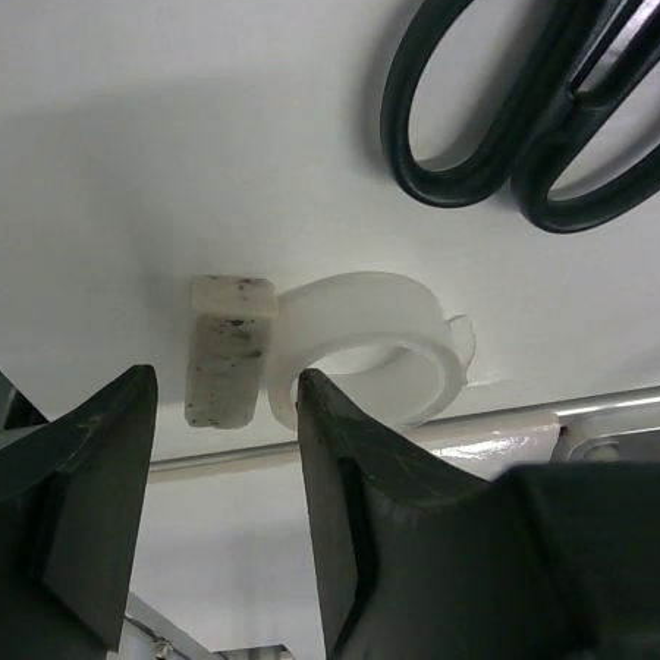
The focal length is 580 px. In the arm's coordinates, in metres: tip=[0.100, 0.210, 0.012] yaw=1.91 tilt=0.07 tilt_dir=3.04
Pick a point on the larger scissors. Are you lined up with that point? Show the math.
Larger scissors: at (627, 8)
Spot straight below the gripper: (224, 371)
Error right in the picture ≈ 0.068 m
Error up in the picture ≈ 0.087 m
Picture right, in the arm's axes = (cos(yaw), sin(yaw)) = (cos(1.91), sin(1.91)) = (-0.333, 0.943)
Picture up, in the arm's axes = (-sin(yaw), cos(yaw)) = (-0.943, -0.333)
Move = error right * picture right + error up * picture up = 0.068 * (-0.333, 0.943) + 0.087 * (-0.943, -0.333) = (-0.105, 0.035) m
Goal = tip + move = (0.100, 0.210) + (-0.105, 0.035) = (-0.005, 0.245) m
Distance to move = sqrt((-0.105)^2 + 0.035^2) = 0.111 m
Lined up (within 0.02 m)? 0.111 >= 0.02, so no
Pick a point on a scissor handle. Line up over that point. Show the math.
Scissor handle: at (552, 153)
Spot straight below the gripper: (224, 371)
Error right in the picture ≈ 0.064 m
Error up in the picture ≈ 0.062 m
Picture right, in the arm's axes = (cos(yaw), sin(yaw)) = (cos(1.91), sin(1.91)) = (-0.333, 0.943)
Picture up, in the arm's axes = (-sin(yaw), cos(yaw)) = (-0.943, -0.333)
Move = error right * picture right + error up * picture up = 0.064 * (-0.333, 0.943) + 0.062 * (-0.943, -0.333) = (-0.080, 0.040) m
Goal = tip + move = (0.100, 0.210) + (-0.080, 0.040) = (0.020, 0.250) m
Distance to move = sqrt((-0.080)^2 + 0.040^2) = 0.089 m
Lined up before the move (within 0.02 m)? 0.089 >= 0.02, so no
